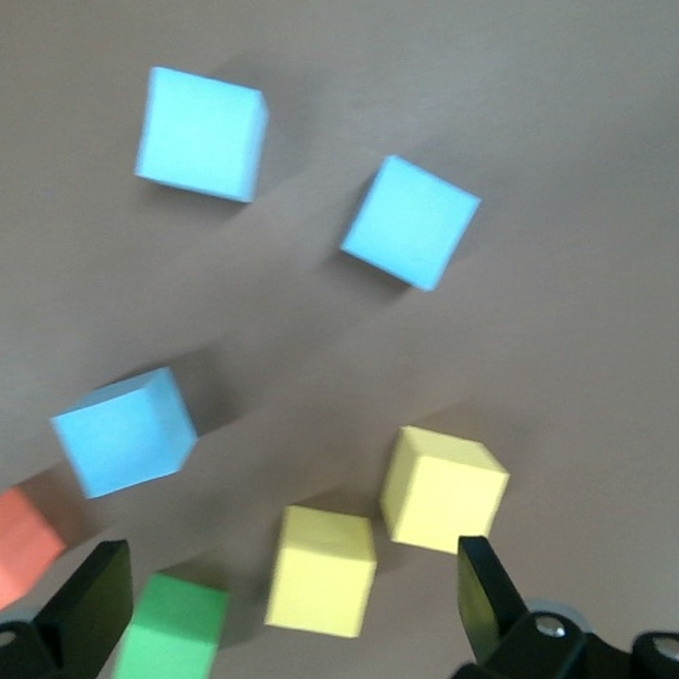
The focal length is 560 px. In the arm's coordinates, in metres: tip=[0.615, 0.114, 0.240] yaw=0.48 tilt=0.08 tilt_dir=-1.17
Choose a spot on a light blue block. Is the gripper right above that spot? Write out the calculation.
Light blue block: pixel (129, 436)
Going straight down, the gripper lands at: (314, 364)
Offset right in the image ≈ -0.116 m
Offset up in the image ≈ -0.031 m
Image right, in the arm's axes = (cos(yaw), sin(yaw)) = (cos(0.48), sin(0.48)) = (0.887, 0.462)
Image up, in the arm's axes = (-sin(yaw), cos(yaw)) = (-0.462, 0.887)
Move = offset right * image right + offset up * image up = -0.116 * (0.887, 0.462) + (-0.031) * (-0.462, 0.887) = (-0.089, -0.081) m
New position = tip + move = (0.615, 0.114) + (-0.089, -0.081) = (0.526, 0.033) m
Length of the move = sqrt((-0.089)^2 + (-0.081)^2) = 0.120 m
Lined up (within 0.02 m)? 0.120 >= 0.02, so no
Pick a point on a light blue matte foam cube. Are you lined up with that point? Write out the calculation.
Light blue matte foam cube: pixel (411, 221)
Going straight down, the gripper lands at: (314, 364)
Offset right in the image ≈ 0.061 m
Offset up in the image ≈ 0.099 m
Image right, in the arm's axes = (cos(yaw), sin(yaw)) = (cos(0.48), sin(0.48)) = (0.887, 0.462)
Image up, in the arm's axes = (-sin(yaw), cos(yaw)) = (-0.462, 0.887)
Move = offset right * image right + offset up * image up = 0.061 * (0.887, 0.462) + 0.099 * (-0.462, 0.887) = (0.008, 0.116) m
New position = tip + move = (0.615, 0.114) + (0.008, 0.116) = (0.623, 0.230) m
Length of the move = sqrt(0.008^2 + 0.116^2) = 0.116 m
Lined up (within 0.02 m)? 0.116 >= 0.02, so no
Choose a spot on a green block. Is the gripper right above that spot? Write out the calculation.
Green block: pixel (171, 641)
Going straight down, the gripper lands at: (314, 364)
Offset right in the image ≈ -0.103 m
Offset up in the image ≈ -0.182 m
Image right, in the arm's axes = (cos(yaw), sin(yaw)) = (cos(0.48), sin(0.48)) = (0.887, 0.462)
Image up, in the arm's axes = (-sin(yaw), cos(yaw)) = (-0.462, 0.887)
Move = offset right * image right + offset up * image up = -0.103 * (0.887, 0.462) + (-0.182) * (-0.462, 0.887) = (-0.007, -0.209) m
New position = tip + move = (0.615, 0.114) + (-0.007, -0.209) = (0.608, -0.095) m
Length of the move = sqrt((-0.007)^2 + (-0.209)^2) = 0.209 m
Lined up (within 0.02 m)? 0.209 >= 0.02, so no
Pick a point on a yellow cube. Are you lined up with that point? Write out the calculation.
Yellow cube: pixel (325, 557)
Going straight down, the gripper lands at: (314, 364)
Offset right in the image ≈ 0.007 m
Offset up in the image ≈ -0.120 m
Image right, in the arm's axes = (cos(yaw), sin(yaw)) = (cos(0.48), sin(0.48)) = (0.887, 0.462)
Image up, in the arm's axes = (-sin(yaw), cos(yaw)) = (-0.462, 0.887)
Move = offset right * image right + offset up * image up = 0.007 * (0.887, 0.462) + (-0.120) * (-0.462, 0.887) = (0.062, -0.103) m
New position = tip + move = (0.615, 0.114) + (0.062, -0.103) = (0.677, 0.011) m
Length of the move = sqrt(0.062^2 + (-0.103)^2) = 0.120 m
Lined up (within 0.02 m)? 0.120 >= 0.02, so no
